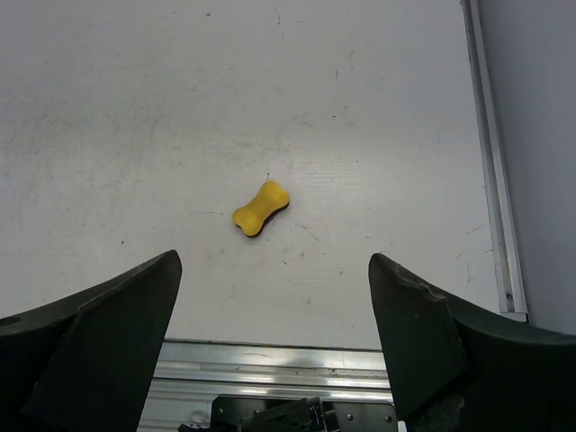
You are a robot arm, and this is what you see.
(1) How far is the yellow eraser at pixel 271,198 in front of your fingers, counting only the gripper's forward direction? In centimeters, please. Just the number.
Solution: 21.6
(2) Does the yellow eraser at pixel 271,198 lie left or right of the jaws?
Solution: left
